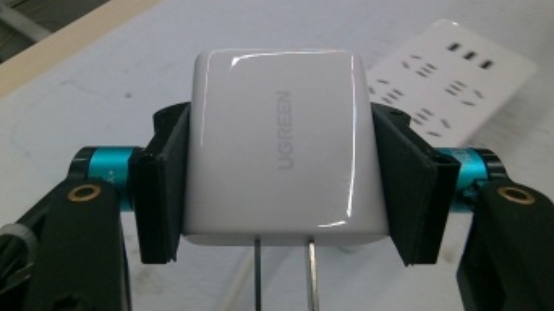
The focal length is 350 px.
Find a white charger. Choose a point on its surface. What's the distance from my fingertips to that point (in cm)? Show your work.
Where the fingertips would meet: at (276, 149), depth ≈ 11.4 cm
White charger: at (285, 183), depth ≈ 8.6 cm
Forward = object depth - fingertip depth = 8.6 - 11.4 = -2.8 cm
Right of the fingertips ≈ 0.0 cm
Down from the fingertips ≈ 0.7 cm
Total distance = sqrt(forward^2 + right^2 + down^2) = sqrt((-2.8)^2 + 0.0^2 + 0.7^2) = 2.9 cm
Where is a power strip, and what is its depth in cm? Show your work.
Location: (452, 75)
Edges: (410, 40), (489, 117)
Size in the image = sqrt((489 - 410)^2 + (117 - 40)^2) = 110 px
Physical size ≈ 8.8 cm
Depth = focal length * physical size / size in the image = 350 * 8.8 / 110 = 28.0 cm
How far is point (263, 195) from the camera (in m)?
0.09
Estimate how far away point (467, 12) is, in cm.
36.4
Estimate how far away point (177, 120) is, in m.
0.09
